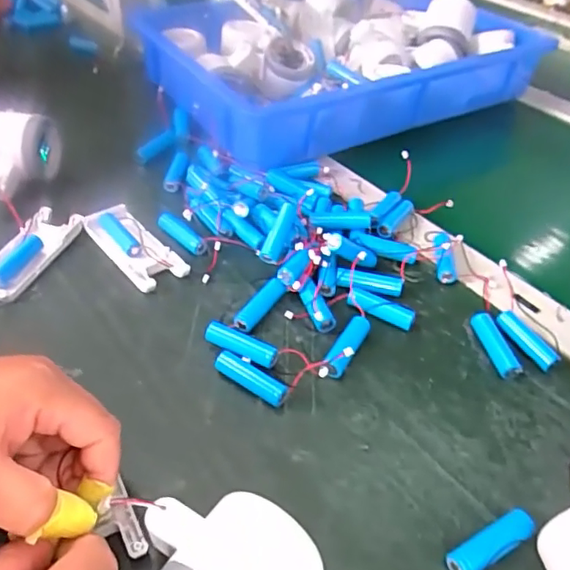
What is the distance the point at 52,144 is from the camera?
517mm

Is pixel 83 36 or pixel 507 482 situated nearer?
pixel 507 482

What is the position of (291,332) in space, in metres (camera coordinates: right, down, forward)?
(0.005, 0.034, 0.401)

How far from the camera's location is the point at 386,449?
0.335 m

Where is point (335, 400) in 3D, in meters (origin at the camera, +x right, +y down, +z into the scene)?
(0.033, 0.074, 0.358)

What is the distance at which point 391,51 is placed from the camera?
1.959 ft

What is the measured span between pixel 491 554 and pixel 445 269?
0.718 feet

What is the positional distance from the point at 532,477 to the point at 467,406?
55 mm

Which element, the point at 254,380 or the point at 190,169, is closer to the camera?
the point at 254,380

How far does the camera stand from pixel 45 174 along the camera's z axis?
512 millimetres

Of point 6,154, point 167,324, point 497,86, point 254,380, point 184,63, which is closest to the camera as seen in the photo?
point 254,380

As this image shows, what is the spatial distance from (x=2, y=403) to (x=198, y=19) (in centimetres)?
56.4

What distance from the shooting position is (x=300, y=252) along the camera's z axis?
418mm

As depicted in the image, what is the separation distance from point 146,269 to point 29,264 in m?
0.089

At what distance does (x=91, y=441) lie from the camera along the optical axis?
0.862 ft

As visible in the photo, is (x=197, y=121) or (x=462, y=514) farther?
(x=197, y=121)

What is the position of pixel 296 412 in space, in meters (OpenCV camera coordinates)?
(0.007, 0.080, 0.351)

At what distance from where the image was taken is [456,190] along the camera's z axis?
0.667 meters

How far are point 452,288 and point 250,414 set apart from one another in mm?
195

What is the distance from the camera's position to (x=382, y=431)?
1.133 feet

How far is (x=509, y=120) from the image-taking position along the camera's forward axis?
0.666m

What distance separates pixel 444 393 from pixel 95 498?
22.2 centimetres

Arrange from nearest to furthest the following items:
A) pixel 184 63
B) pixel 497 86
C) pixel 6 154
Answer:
pixel 6 154
pixel 184 63
pixel 497 86
